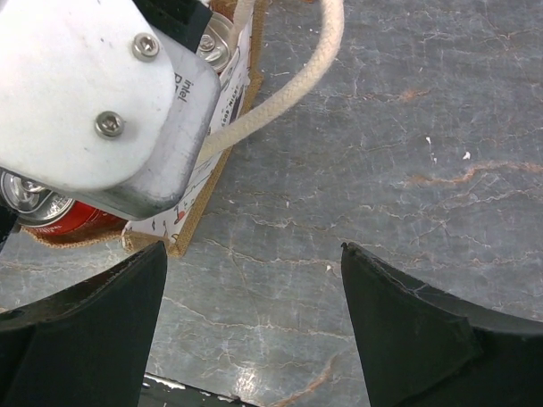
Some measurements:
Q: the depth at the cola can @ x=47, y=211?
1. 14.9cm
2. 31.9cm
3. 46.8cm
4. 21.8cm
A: 4
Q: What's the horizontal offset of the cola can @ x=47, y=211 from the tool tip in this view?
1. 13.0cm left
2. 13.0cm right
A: 1
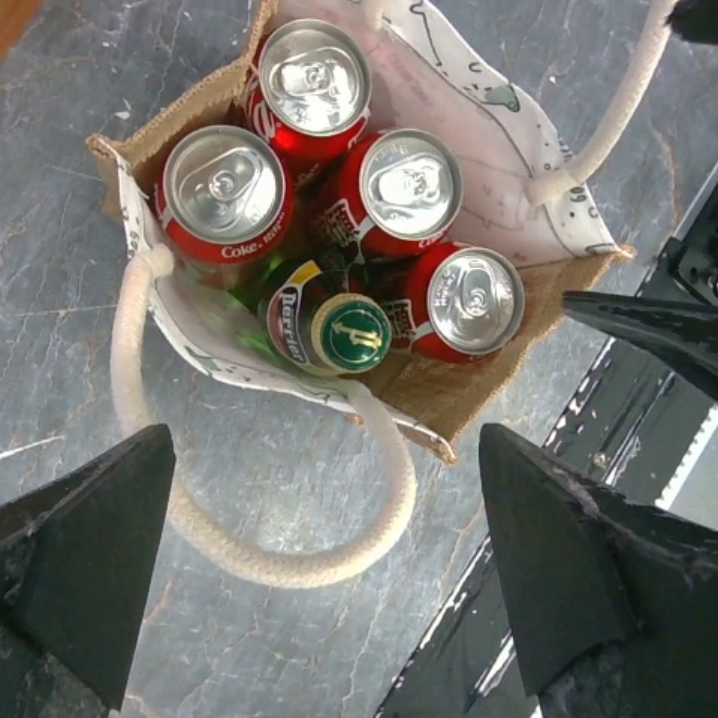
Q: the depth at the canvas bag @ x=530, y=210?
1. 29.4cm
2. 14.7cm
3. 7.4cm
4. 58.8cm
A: 1
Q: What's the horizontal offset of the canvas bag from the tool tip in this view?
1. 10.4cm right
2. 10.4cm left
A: 1
